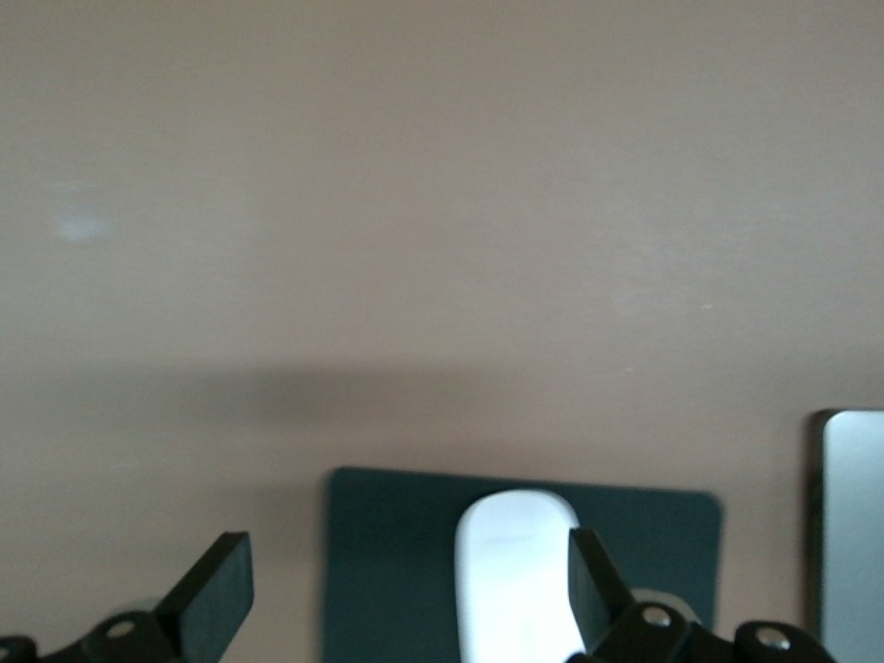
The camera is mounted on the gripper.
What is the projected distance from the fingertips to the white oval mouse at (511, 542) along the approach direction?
0.096 meters

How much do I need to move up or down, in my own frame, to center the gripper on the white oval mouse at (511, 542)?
0.048 meters down

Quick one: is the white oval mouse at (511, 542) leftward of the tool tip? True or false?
false

